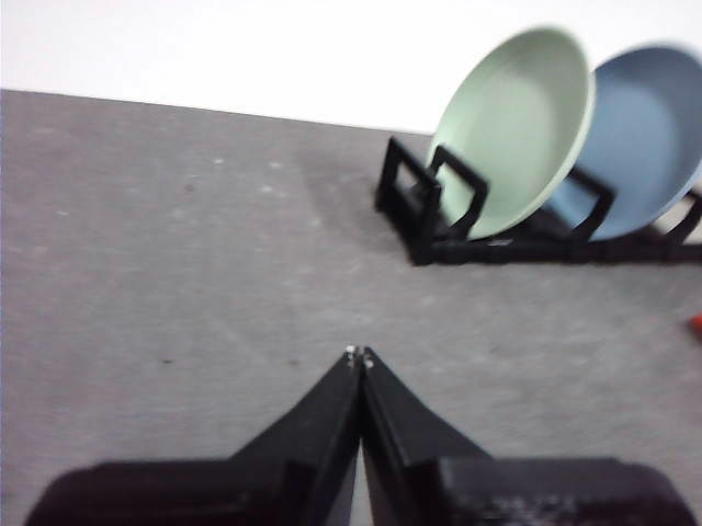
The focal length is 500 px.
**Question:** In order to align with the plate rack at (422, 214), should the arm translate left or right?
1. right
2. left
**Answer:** 1

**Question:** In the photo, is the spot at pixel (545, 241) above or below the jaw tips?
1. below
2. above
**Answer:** 2

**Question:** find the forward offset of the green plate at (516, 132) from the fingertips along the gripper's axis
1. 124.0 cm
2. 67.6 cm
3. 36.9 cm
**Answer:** 3

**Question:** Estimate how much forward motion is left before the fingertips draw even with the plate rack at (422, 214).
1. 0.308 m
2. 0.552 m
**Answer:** 1

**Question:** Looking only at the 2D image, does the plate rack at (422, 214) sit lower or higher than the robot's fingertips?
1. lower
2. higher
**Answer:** 2

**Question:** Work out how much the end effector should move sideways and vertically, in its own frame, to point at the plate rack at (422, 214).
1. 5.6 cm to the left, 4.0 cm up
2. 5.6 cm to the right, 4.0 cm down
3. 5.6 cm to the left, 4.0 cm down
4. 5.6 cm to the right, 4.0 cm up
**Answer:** 2

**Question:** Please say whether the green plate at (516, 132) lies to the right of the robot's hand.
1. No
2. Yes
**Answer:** 2

